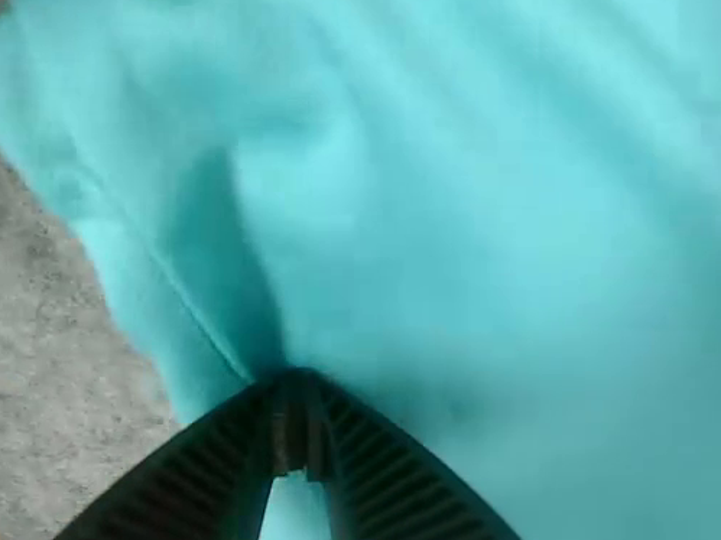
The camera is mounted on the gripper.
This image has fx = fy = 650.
Input: Tell me how far into the scene the point at <626, 484> sits, measured from the camera.
A: 917 mm
B: 136 mm
C: 485 mm
D: 256 mm
Output: B
Input: How far does the point at <195, 305> lie from the point of view of this shot?
A: 22 mm
B: 39 mm
C: 69 mm
D: 123 mm
Output: D
Input: how far is it the point at <626, 484> to the teal shirt at <519, 227>
A: 33 mm
B: 123 mm
C: 64 mm
D: 17 mm
Output: C
Input: What distance separates the point at <6, 371> from the point at <652, 204>?
A: 143 mm
B: 98 mm
C: 46 mm
D: 67 mm
Output: A
Input: How much distance separates the camera from the teal shirt at <519, 227>?
A: 32 mm
B: 60 mm
C: 110 mm
Output: C
Input: Determine the distance from the point at <450, 145> to the point at <431, 220>. I need it in millimetres.
Output: 14 mm.
